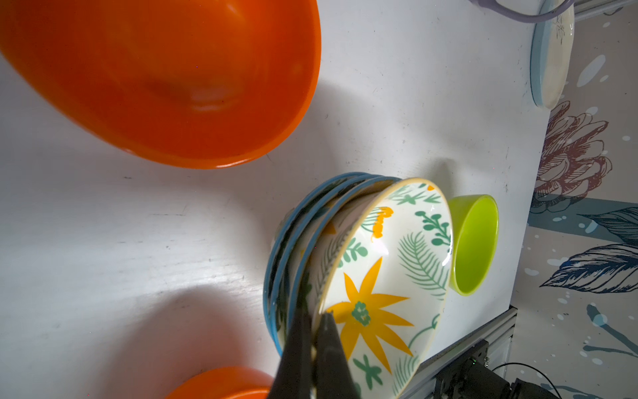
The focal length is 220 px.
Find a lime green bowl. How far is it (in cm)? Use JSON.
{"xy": [477, 262], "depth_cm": 28.7}
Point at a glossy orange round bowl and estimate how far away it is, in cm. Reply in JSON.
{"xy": [187, 79], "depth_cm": 12.2}
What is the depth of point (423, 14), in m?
0.237
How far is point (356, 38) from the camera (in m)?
0.193
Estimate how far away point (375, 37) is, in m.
0.205
